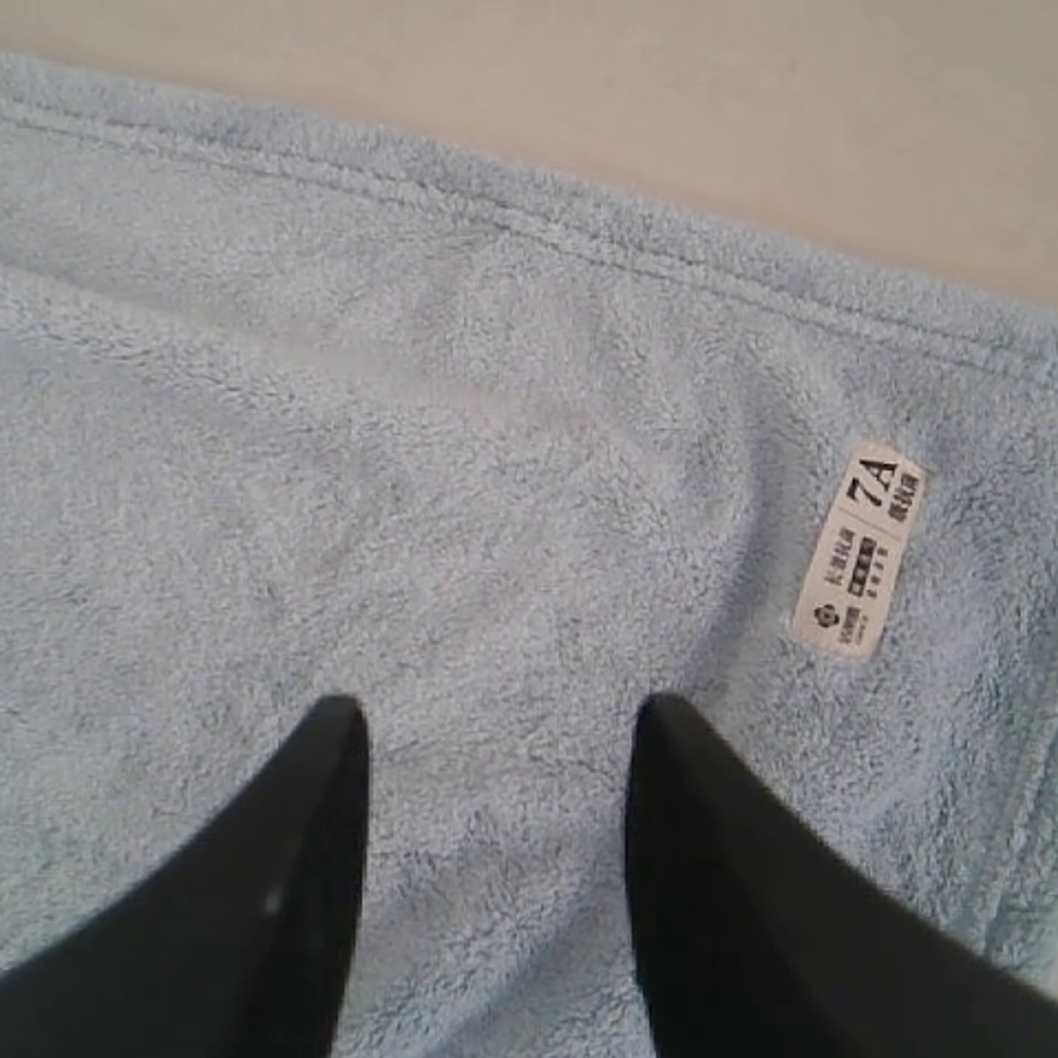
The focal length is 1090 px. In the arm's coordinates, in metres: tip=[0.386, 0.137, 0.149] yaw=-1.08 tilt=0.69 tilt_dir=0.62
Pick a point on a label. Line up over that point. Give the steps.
Label: at (844, 606)
Where the gripper would land: (558, 815)
Offset right in the image ≈ 0.070 m
Offset up in the image ≈ 0.049 m
Image right, in the arm's axes = (cos(yaw), sin(yaw)) = (cos(-1.08), sin(-1.08)) = (0.471, -0.882)
Image up, in the arm's axes = (-sin(yaw), cos(yaw)) = (0.882, 0.471)
Move = offset right * image right + offset up * image up = 0.070 * (0.471, -0.882) + 0.049 * (0.882, 0.471) = (0.076, -0.039) m
Target = tip + move = (0.386, 0.137) + (0.076, -0.039) = (0.462, 0.098) m
Distance to move = sqrt(0.076^2 + (-0.039)^2) = 0.085 m
Already lined up (within 0.02 m)? 0.085 >= 0.02, so no
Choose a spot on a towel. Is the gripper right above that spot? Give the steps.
Towel: at (226, 411)
Where the gripper would land: (558, 815)
Offset right in the image ≈ -0.089 m
Offset up in the image ≈ 0.104 m
Image right, in the arm's axes = (cos(yaw), sin(yaw)) = (cos(-1.08), sin(-1.08)) = (0.471, -0.882)
Image up, in the arm's axes = (-sin(yaw), cos(yaw)) = (0.882, 0.471)
Move = offset right * image right + offset up * image up = -0.089 * (0.471, -0.882) + 0.104 * (0.882, 0.471) = (0.050, 0.127) m
Target = tip + move = (0.386, 0.137) + (0.050, 0.127) = (0.436, 0.264) m
Distance to move = sqrt(0.050^2 + 0.127^2) = 0.136 m
Lined up (within 0.02 m)? 0.136 >= 0.02, so no
